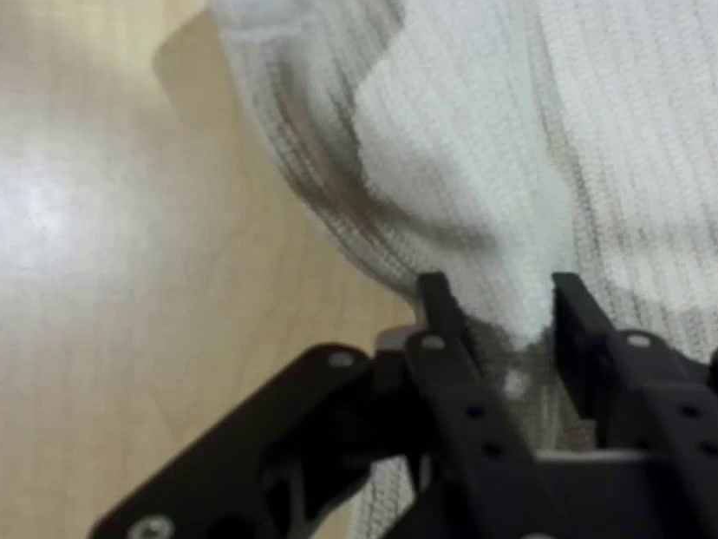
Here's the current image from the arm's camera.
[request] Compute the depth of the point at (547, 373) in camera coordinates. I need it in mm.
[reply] 148 mm
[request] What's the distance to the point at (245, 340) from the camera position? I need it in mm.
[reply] 195 mm
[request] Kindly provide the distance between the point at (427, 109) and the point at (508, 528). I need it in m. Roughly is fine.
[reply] 0.10 m
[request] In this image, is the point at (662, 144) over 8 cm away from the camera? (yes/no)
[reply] yes
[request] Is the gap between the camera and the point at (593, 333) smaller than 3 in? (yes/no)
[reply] no
